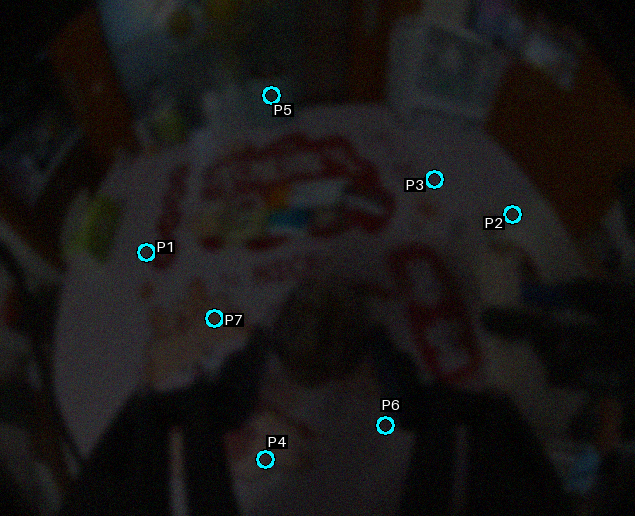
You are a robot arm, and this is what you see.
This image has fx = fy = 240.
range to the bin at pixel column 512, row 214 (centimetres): 30
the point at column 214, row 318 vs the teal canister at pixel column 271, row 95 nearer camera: point at column 214, row 318
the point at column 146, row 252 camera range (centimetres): 34
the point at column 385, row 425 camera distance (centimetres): 23
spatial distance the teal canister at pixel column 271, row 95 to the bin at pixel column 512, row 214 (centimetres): 53
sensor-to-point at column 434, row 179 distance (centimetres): 41
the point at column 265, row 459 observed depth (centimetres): 21
